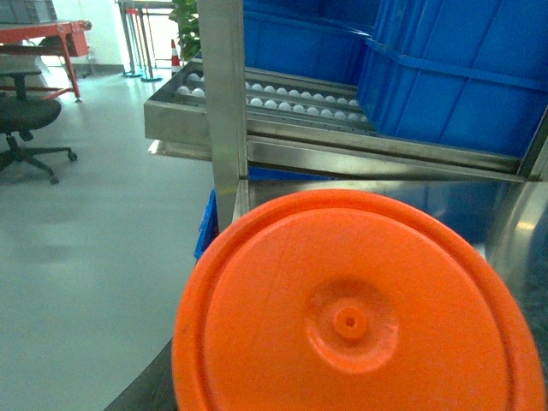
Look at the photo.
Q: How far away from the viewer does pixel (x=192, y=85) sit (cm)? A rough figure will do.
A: 95 cm.
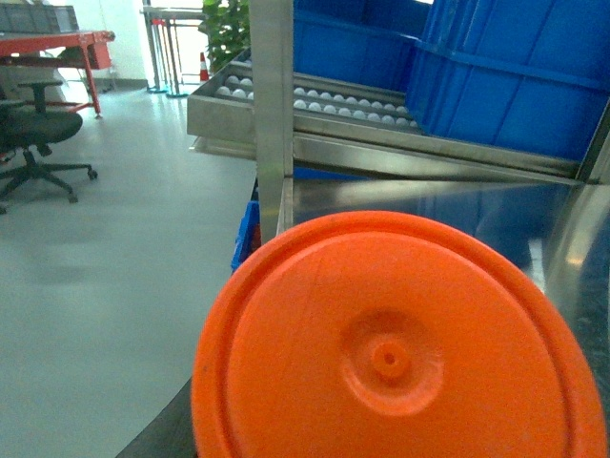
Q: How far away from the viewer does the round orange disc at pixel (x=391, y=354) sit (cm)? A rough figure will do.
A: 7 cm.
